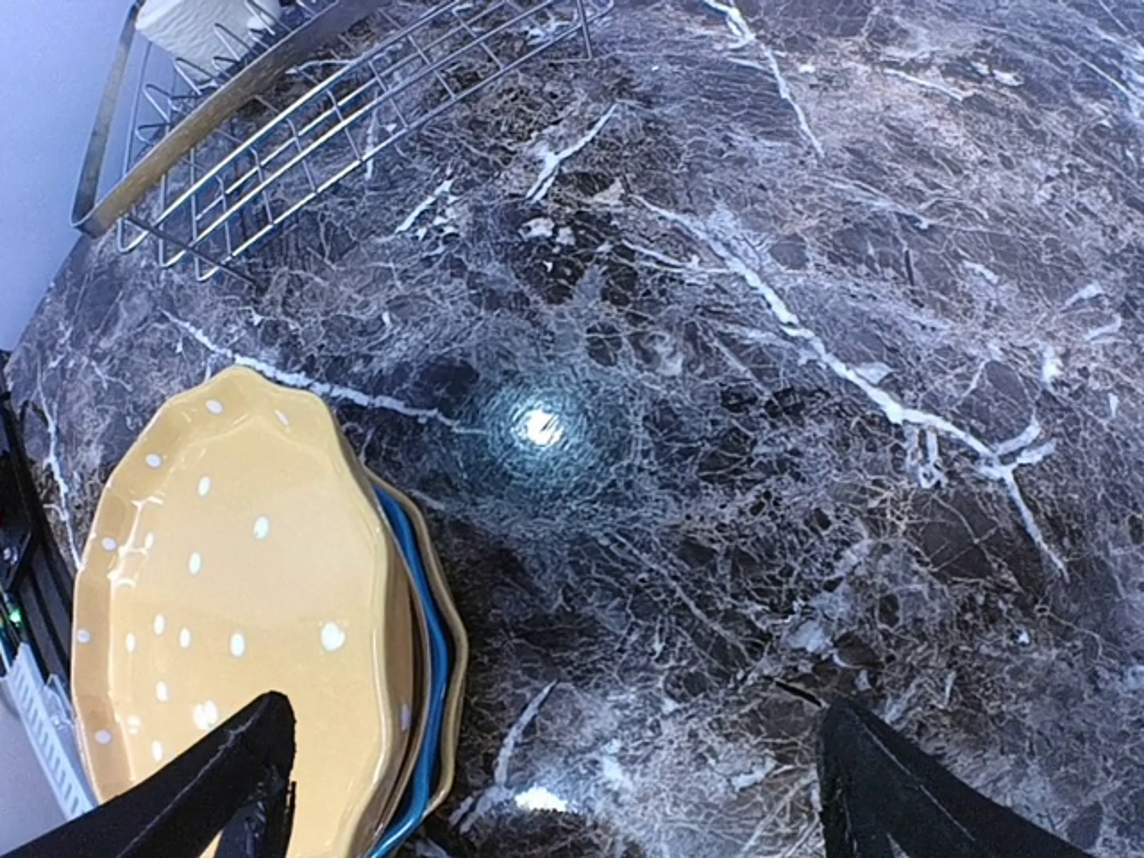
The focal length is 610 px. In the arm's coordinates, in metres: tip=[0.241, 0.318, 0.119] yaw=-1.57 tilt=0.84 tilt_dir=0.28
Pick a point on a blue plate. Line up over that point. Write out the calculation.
Blue plate: pixel (412, 814)
Spot straight below the gripper: (655, 691)
Offset right in the picture ≈ -0.068 m
Offset up in the picture ≈ -0.039 m
Picture right, in the arm's axes = (cos(yaw), sin(yaw)) = (cos(-1.57), sin(-1.57)) = (0.001, -1.000)
Picture up, in the arm's axes = (-sin(yaw), cos(yaw)) = (1.000, 0.001)
Move = offset right · picture right + offset up · picture up = -0.068 · (0.001, -1.000) + (-0.039) · (1.000, 0.001) = (-0.039, 0.068) m
Goal = tip + move = (0.241, 0.318) + (-0.039, 0.068) = (0.202, 0.386) m
Distance to move = √((-0.039)² + 0.068²) = 0.078 m
Lined up before moving (within 0.02 m)? 0.078 ≥ 0.02, so no
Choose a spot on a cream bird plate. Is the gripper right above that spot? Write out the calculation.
Cream bird plate: pixel (243, 572)
Spot straight below the gripper: (655, 691)
Offset right in the picture ≈ -0.127 m
Offset up in the picture ≈ 0.035 m
Picture right, in the arm's axes = (cos(yaw), sin(yaw)) = (cos(-1.57), sin(-1.57)) = (0.001, -1.000)
Picture up, in the arm's axes = (-sin(yaw), cos(yaw)) = (1.000, 0.001)
Move = offset right · picture right + offset up · picture up = -0.127 · (0.001, -1.000) + 0.035 · (1.000, 0.001) = (0.035, 0.127) m
Goal = tip + move = (0.241, 0.318) + (0.035, 0.127) = (0.276, 0.445) m
Distance to move = √(0.035² + 0.127²) = 0.132 m
Lined up (within 0.02 m)? 0.132 ≥ 0.02, so no
